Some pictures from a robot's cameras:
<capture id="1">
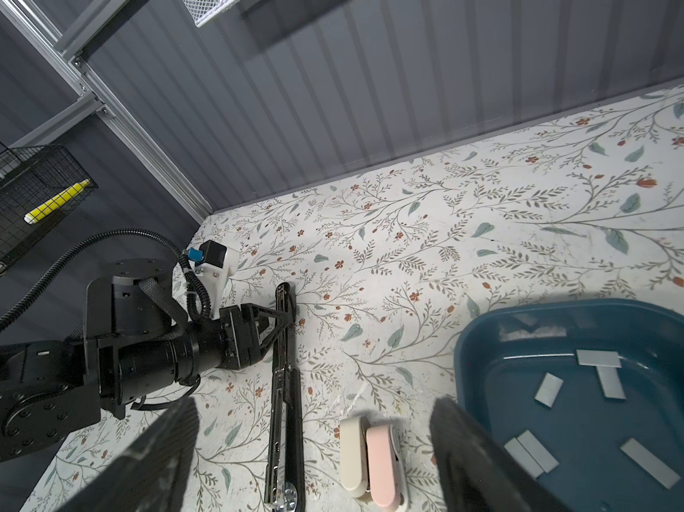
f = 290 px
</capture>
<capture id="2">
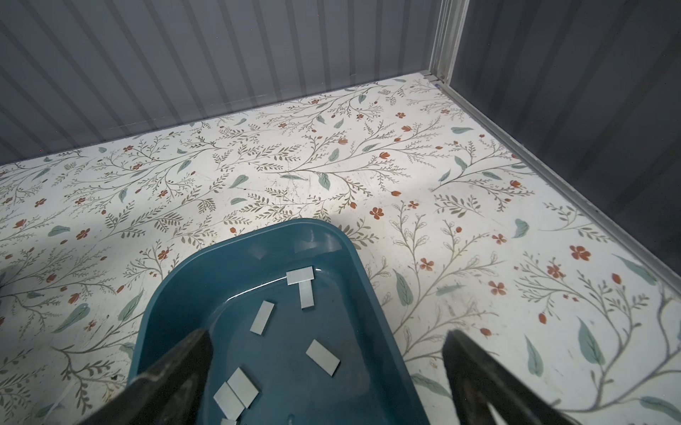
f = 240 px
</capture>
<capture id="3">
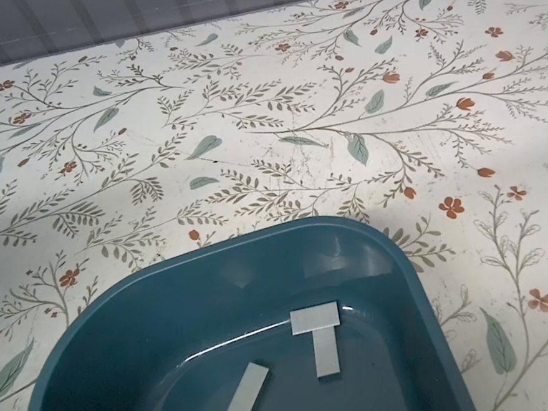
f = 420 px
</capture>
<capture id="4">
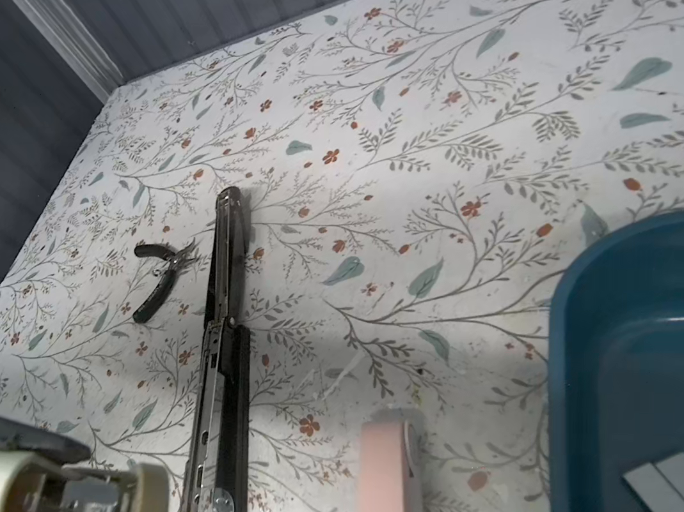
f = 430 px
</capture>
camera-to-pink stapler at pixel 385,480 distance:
219 mm
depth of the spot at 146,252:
436 mm
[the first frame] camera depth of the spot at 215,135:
684 mm
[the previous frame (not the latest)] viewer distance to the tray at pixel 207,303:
232 mm
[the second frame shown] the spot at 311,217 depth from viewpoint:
300 mm
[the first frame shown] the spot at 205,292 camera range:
317 mm
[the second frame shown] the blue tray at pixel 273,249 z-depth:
223 mm
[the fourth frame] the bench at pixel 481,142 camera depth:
366 mm
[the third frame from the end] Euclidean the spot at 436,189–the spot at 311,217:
163 mm
